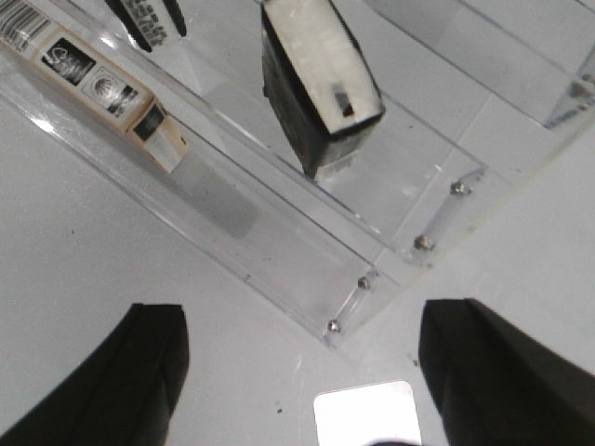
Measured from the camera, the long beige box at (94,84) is 214 millimetres away.
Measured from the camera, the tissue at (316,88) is 154 millimetres away.
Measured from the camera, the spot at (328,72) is 154 millimetres away.
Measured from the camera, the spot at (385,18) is 326 millimetres away.
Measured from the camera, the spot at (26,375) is 274 millimetres away.
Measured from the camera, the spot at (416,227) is 301 millimetres away.
